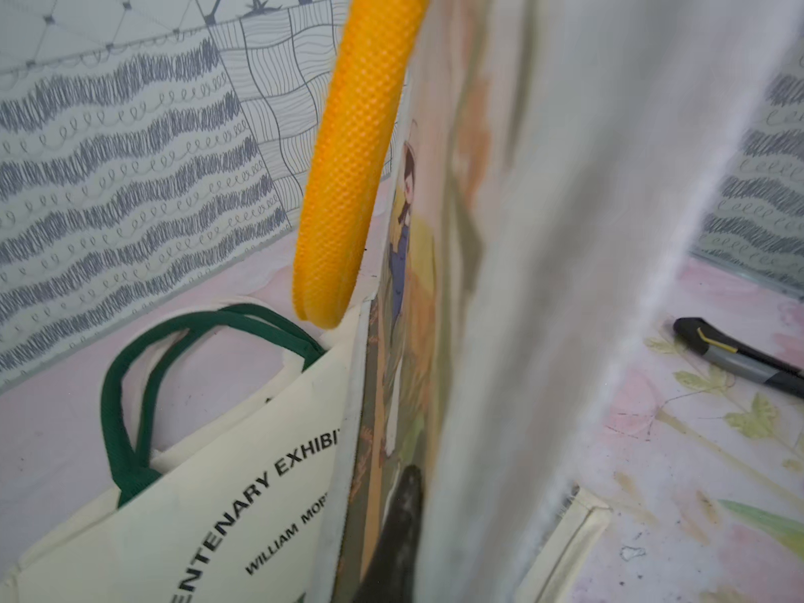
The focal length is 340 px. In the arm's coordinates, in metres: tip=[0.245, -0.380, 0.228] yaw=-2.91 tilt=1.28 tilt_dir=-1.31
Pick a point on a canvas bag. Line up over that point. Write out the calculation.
Canvas bag: at (243, 497)
Spot straight below the gripper: (457, 598)
Error right in the picture ~ -0.173 m
Error up in the picture ~ 0.059 m
Picture right, in the arm's axes = (cos(yaw), sin(yaw)) = (cos(-2.91), sin(-2.91)) = (-0.973, -0.230)
Picture up, in the arm's axes = (-sin(yaw), cos(yaw)) = (0.230, -0.973)
Move = error right * picture right + error up * picture up = -0.173 * (-0.973, -0.230) + 0.059 * (0.230, -0.973) = (0.182, -0.018) m
Target = tip + move = (0.245, -0.380) + (0.182, -0.018) = (0.427, -0.398) m
Distance to move = sqrt(0.182**2 + (-0.018)**2) = 0.183 m
Lined up to begin with (within 0.02 m)? 0.183 >= 0.02, so no
